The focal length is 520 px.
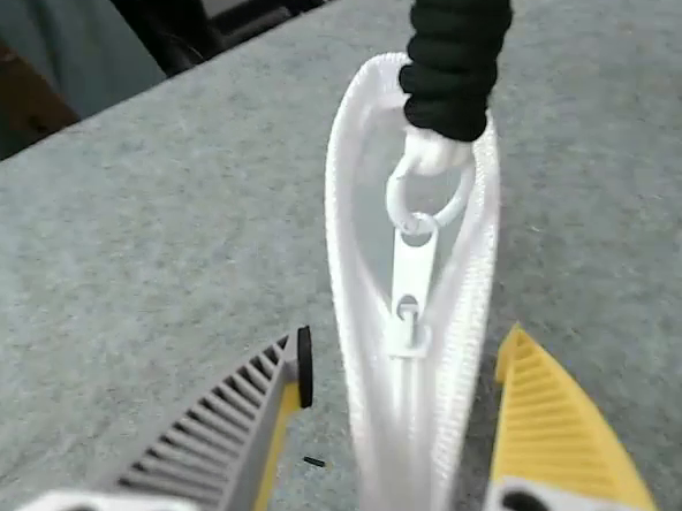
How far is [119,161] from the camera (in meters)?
0.449

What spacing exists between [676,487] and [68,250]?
424 mm

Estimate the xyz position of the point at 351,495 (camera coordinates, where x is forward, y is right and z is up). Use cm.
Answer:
(28.4, 0.6, -13.0)

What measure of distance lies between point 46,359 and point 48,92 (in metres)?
0.605

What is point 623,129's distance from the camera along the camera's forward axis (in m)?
0.393

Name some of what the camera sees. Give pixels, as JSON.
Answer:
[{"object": "zip slider", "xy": [407, 319]}]

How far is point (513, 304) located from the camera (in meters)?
0.330

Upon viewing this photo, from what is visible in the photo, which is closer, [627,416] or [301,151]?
[627,416]

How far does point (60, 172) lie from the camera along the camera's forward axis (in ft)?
1.483

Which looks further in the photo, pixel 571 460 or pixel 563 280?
pixel 563 280

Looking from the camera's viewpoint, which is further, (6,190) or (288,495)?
(6,190)

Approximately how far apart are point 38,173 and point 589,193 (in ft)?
1.470

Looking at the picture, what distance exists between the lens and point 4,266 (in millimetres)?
404

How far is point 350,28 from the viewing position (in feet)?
1.654

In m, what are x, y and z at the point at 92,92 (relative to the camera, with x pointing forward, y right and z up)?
(0.864, -0.415, 0.272)

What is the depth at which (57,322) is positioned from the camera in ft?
1.209

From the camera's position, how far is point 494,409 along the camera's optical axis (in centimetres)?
29.8

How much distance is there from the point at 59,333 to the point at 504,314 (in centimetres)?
30.2
